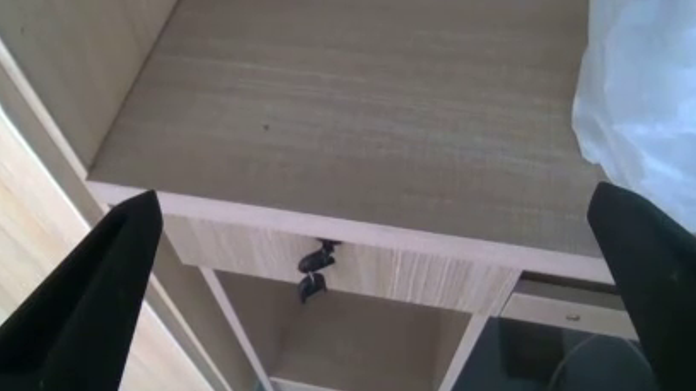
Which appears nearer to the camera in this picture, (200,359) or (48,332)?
(48,332)

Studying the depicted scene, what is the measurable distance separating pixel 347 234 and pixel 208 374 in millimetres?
469

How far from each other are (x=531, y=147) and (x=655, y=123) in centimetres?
10.2

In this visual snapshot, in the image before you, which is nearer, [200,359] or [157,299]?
[157,299]

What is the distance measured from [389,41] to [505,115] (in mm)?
118

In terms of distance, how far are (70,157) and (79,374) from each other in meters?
0.338

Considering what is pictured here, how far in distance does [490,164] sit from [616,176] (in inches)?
3.19

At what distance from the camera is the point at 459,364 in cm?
65.4

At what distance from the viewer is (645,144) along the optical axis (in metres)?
0.326

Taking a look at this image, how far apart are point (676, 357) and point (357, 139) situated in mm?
328

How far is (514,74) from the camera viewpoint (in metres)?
0.453

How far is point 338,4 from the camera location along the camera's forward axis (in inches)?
19.72

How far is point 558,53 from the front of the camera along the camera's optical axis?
467 millimetres

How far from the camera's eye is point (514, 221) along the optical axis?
375 millimetres

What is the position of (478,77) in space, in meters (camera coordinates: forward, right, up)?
(0.451, 0.103, 0.092)

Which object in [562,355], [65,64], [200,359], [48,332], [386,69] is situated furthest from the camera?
[562,355]

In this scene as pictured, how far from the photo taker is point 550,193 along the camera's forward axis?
38.8 centimetres

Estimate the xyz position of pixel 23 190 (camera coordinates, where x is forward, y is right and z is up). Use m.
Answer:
(0.387, -0.235, 0.004)

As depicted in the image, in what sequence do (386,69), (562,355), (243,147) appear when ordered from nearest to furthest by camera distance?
(243,147)
(386,69)
(562,355)

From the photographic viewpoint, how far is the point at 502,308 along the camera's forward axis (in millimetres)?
491

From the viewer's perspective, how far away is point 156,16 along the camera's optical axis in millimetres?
468

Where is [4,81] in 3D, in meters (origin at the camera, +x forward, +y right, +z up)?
(0.313, -0.199, 0.066)

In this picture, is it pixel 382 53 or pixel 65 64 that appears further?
pixel 382 53
